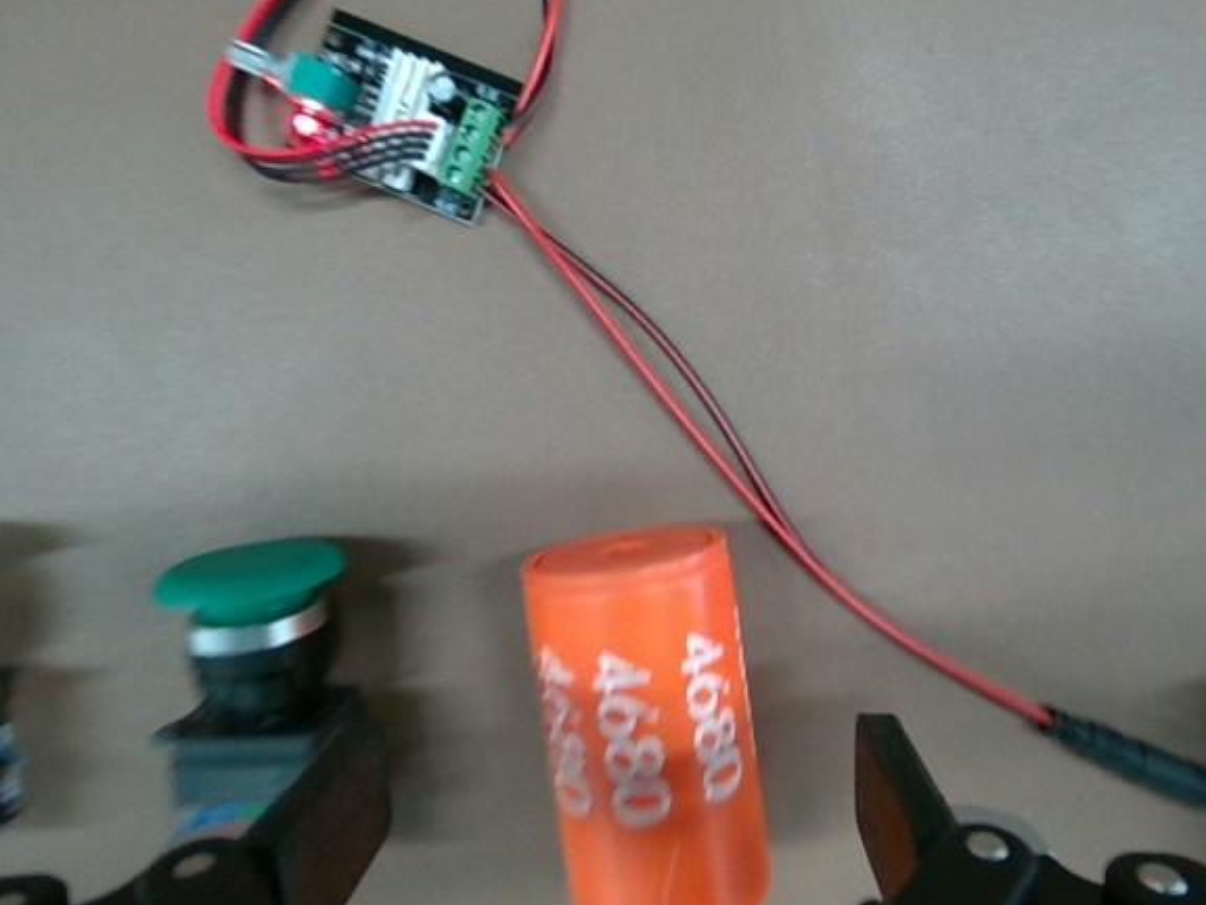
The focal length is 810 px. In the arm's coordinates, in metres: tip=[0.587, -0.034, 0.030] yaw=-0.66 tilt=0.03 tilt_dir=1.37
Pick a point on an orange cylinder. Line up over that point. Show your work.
Orange cylinder: pixel (652, 725)
Going straight down, the gripper lands at: (625, 737)
Gap right in the image ≈ 0.006 m
Gap up in the image ≈ 0.004 m
Image right, in the arm's axes = (cos(yaw), sin(yaw)) = (cos(-0.66), sin(-0.66)) = (0.790, -0.613)
Image up, in the arm's axes = (-sin(yaw), cos(yaw)) = (0.613, 0.790)
Move = gap right × image right + gap up × image up = 0.006 × (0.790, -0.613) + 0.004 × (0.613, 0.790) = (0.007, -0.001) m
Target = tip + move = (0.587, -0.034) + (0.007, -0.001) = (0.594, -0.035) m
Length of the move = √(0.007² + (-0.001)²) = 0.007 m
Lined up before the move (within 0.02 m)? 0.007 < 0.02, so yes
